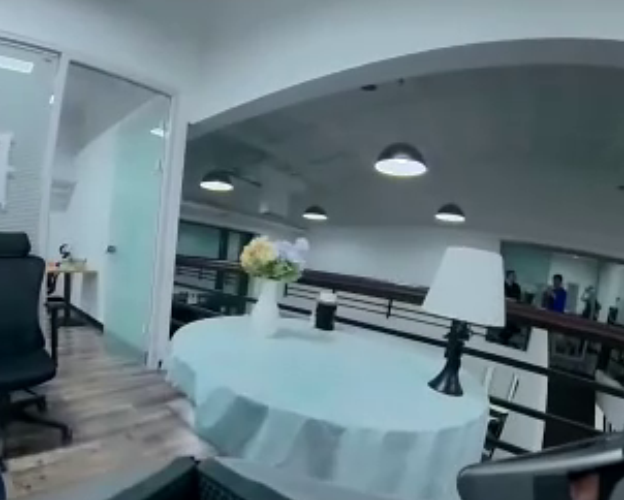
- Which is nearer in depth, pixel column 135, row 32 or the table at column 335, row 397?
- the table at column 335, row 397
